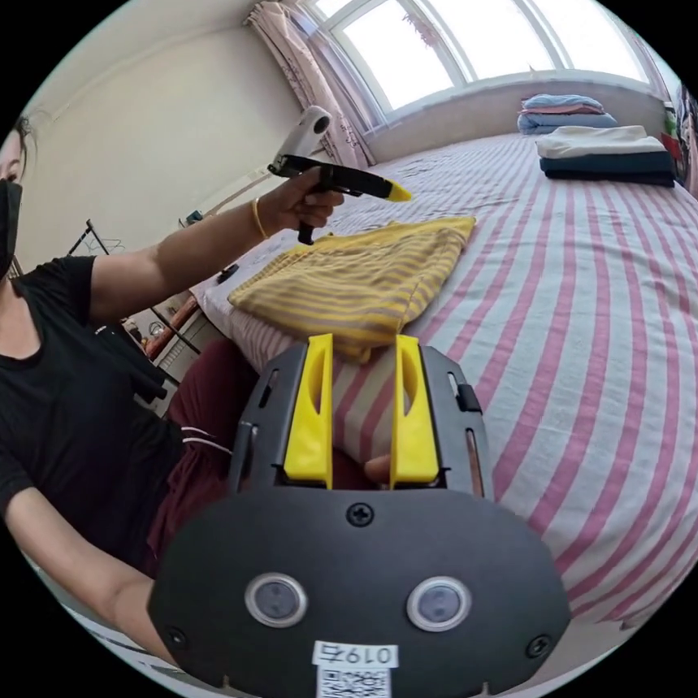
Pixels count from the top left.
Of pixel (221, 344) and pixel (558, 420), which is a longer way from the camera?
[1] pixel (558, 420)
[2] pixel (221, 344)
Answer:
2
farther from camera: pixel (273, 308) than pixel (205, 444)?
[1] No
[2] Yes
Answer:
1
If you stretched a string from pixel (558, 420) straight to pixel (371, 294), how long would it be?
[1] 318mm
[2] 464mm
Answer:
1
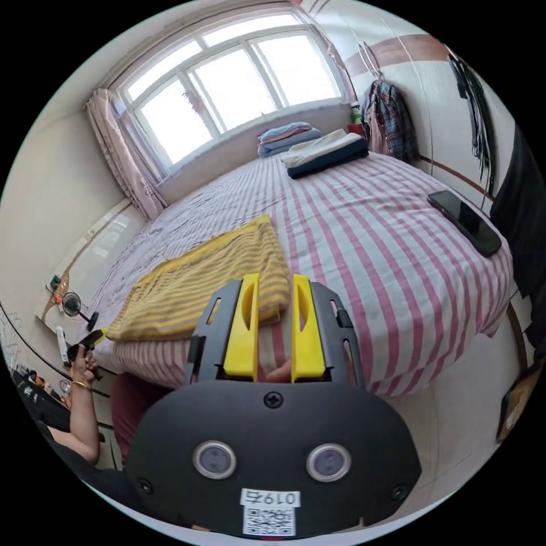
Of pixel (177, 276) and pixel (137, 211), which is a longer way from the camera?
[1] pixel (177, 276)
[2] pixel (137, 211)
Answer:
2
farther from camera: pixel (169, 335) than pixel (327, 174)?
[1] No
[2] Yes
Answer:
1
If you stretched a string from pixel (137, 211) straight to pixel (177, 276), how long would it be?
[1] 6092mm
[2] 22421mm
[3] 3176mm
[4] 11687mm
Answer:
3
